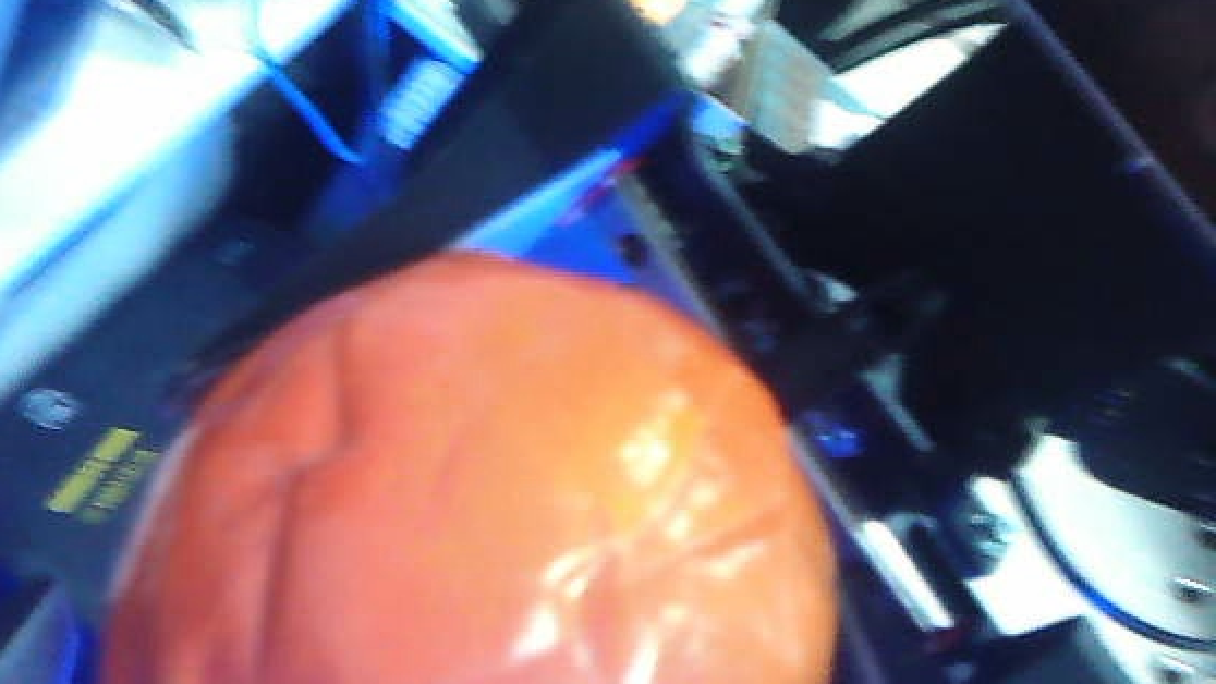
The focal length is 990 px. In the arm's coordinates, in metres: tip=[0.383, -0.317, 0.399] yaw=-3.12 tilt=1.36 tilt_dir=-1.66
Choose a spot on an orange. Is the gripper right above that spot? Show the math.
Orange: pixel (476, 502)
Spot straight below the gripper: (440, 594)
Error right in the picture ~ -0.006 m (measured parallel to the ground, though from here the point appears right of the landing spot)
Error up in the picture ~ -0.002 m
Picture right, in the arm's axes = (cos(yaw), sin(yaw)) = (cos(-3.12), sin(-3.12)) = (-1.000, -0.022)
Picture up, in the arm's axes = (-sin(yaw), cos(yaw)) = (0.022, -1.000)
Move = error right * picture right + error up * picture up = -0.006 * (-1.000, -0.022) + (-0.002) * (0.022, -1.000) = (0.006, 0.002) m
New position = tip + move = (0.383, -0.317) + (0.006, 0.002) = (0.389, -0.315) m
Distance to move = sqrt(0.006**2 + 0.002**2) = 0.006 m
Lined up (within 0.02 m)? 0.006 < 0.02, so yes
